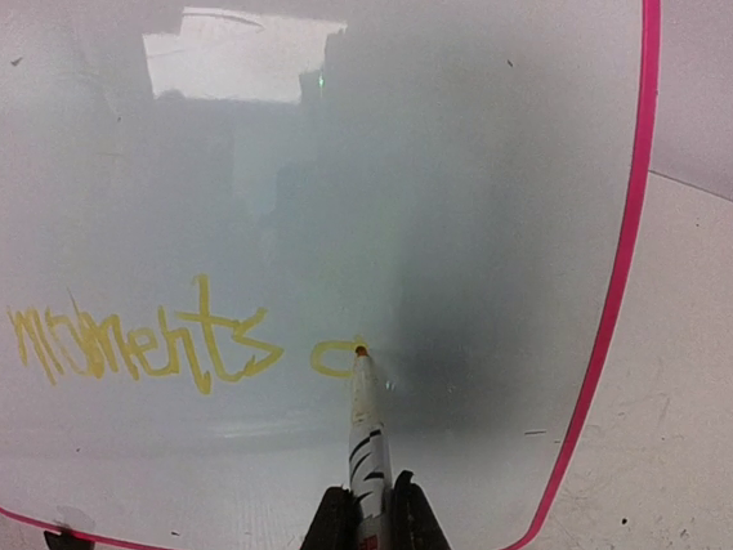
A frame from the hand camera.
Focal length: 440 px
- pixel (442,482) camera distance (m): 0.176
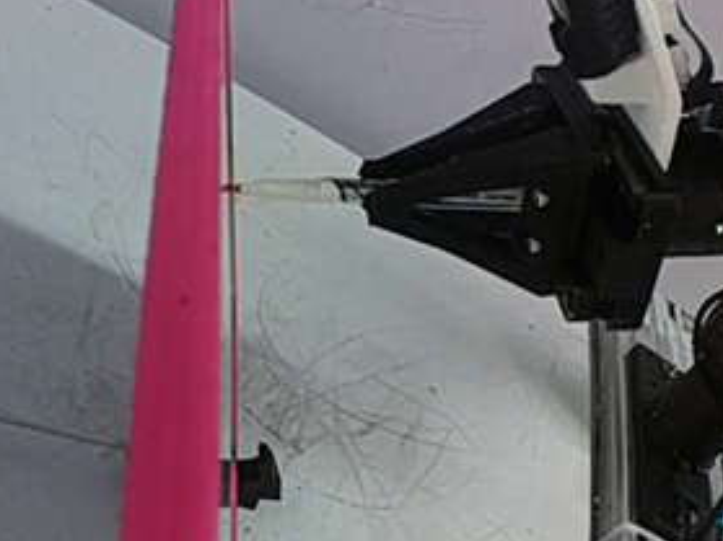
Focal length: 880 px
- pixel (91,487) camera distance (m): 0.367
